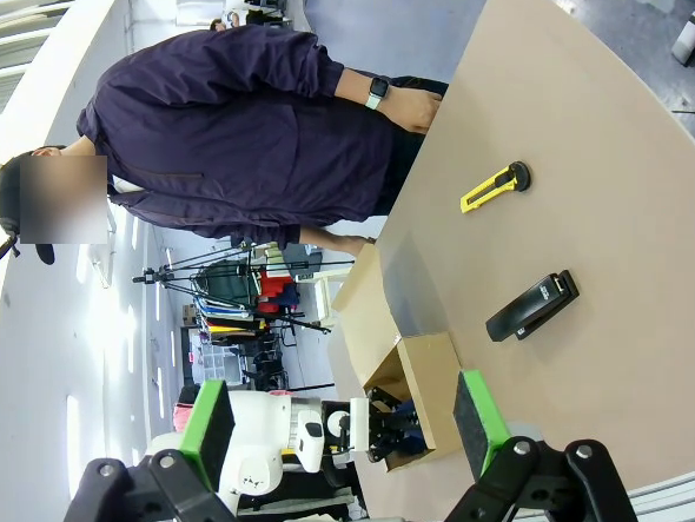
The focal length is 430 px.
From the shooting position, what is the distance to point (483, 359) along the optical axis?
58.8 centimetres

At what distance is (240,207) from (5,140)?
2.78 metres

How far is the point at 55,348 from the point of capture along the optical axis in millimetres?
2923

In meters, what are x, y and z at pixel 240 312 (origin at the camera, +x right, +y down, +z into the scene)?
(-1.294, 0.630, 5.067)

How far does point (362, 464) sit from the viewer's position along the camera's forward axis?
113.6 centimetres

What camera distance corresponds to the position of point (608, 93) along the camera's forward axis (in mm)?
344

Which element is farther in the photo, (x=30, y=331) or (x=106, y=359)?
(x=106, y=359)

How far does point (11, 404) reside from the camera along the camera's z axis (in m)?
1.99

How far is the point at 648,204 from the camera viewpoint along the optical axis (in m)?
0.32

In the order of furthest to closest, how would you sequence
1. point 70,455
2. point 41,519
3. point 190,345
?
point 190,345 → point 70,455 → point 41,519

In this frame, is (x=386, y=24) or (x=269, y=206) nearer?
(x=269, y=206)

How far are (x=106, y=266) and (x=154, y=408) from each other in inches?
102.97

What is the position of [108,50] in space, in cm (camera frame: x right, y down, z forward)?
(-249.4, -223.0, 362.5)

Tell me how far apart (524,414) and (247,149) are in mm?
651

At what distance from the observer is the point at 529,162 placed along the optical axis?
47.1 centimetres

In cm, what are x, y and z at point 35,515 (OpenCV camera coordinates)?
(-202.6, 167.2, 188.8)

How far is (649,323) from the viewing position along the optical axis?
0.33 metres

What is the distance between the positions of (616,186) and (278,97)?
618 mm

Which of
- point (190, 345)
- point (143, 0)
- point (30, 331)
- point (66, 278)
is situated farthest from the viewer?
point (190, 345)

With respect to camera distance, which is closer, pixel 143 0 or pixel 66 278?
pixel 66 278

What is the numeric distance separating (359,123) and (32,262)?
3048 mm

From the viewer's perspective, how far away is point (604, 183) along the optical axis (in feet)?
1.21

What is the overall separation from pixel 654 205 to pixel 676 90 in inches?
42.90
